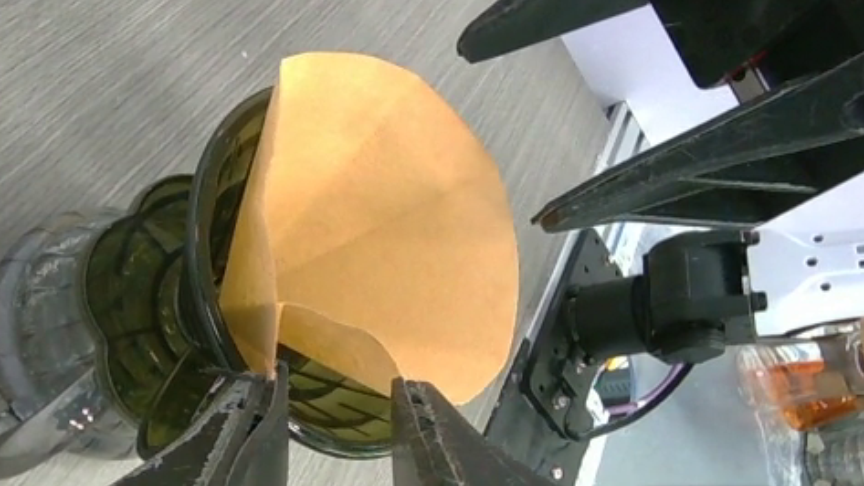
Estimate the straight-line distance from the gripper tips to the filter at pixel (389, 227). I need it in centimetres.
6.8 cm.
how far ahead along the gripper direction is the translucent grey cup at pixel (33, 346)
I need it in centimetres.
6.7 cm.
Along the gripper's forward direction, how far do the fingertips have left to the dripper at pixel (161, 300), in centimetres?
6.4 cm.
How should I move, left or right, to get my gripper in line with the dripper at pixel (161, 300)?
Left.
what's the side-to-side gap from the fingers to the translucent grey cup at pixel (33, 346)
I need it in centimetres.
Left 10.8 cm.
